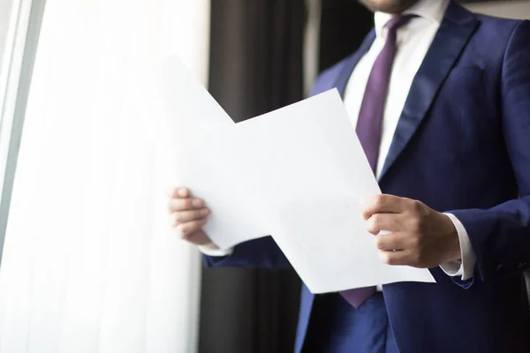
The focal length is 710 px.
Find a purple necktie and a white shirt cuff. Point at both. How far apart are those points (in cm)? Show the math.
Purple necktie: pixel (374, 123), depth ~ 120.3 cm
White shirt cuff: pixel (465, 253), depth ~ 99.2 cm
Gap across the image ~ 22.0 cm
Depth gap = 120.3 - 99.2 = 21.1 cm
Total distance = sqrt(gap across the image**2 + depth gap**2) = sqrt(22.0**2 + 21.1**2) = 30.5 cm
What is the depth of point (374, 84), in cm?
124.6
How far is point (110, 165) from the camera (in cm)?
139.3
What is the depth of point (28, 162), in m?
1.27
